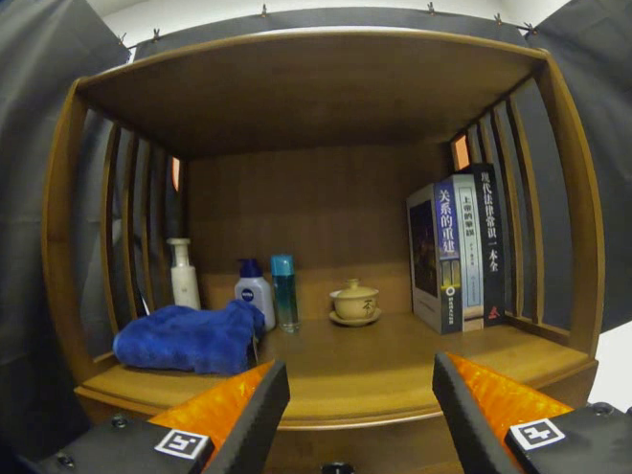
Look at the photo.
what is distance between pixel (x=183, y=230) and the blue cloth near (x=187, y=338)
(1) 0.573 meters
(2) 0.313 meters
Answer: (2)
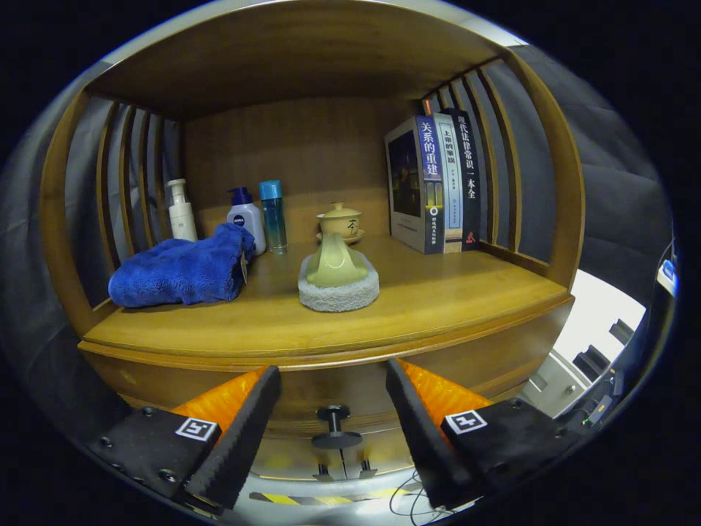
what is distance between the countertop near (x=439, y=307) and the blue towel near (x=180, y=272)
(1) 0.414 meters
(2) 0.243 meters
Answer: (2)
